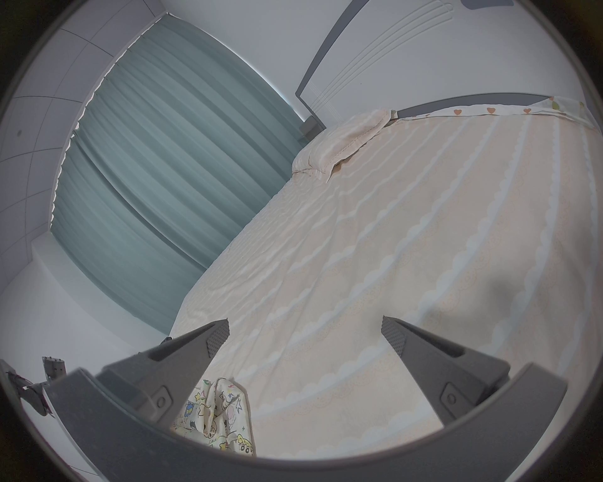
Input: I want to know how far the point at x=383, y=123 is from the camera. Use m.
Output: The camera is 0.529 m from the point at x=383, y=123.
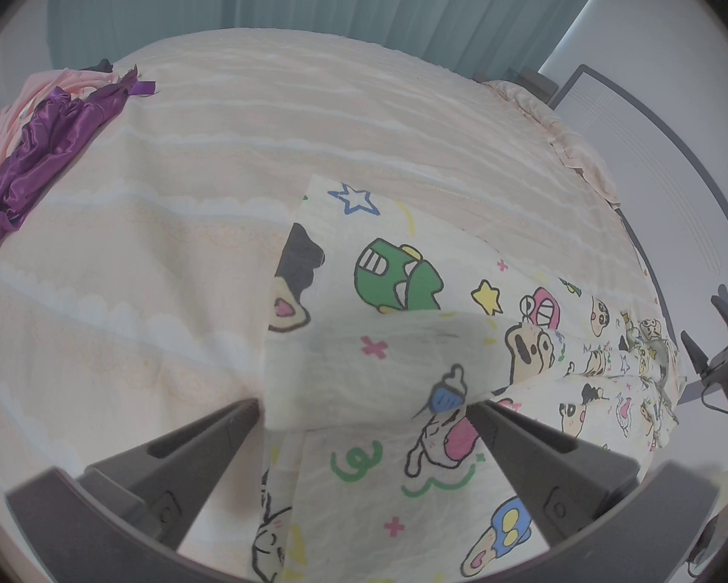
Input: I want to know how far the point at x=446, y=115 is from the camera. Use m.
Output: The camera is 0.274 m from the point at x=446, y=115.
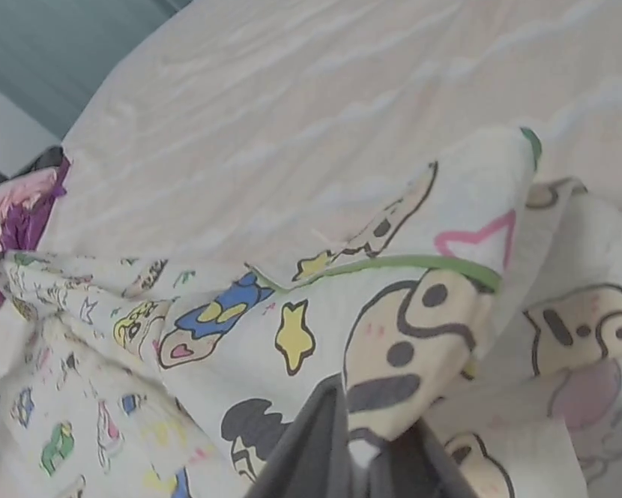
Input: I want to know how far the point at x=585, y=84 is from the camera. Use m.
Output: The camera is 0.152 m from the point at x=585, y=84.
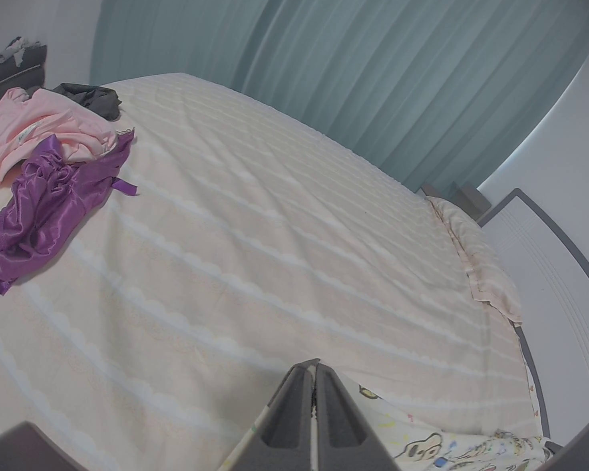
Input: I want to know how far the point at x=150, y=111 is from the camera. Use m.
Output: The camera is 0.473 m from the point at x=150, y=111.
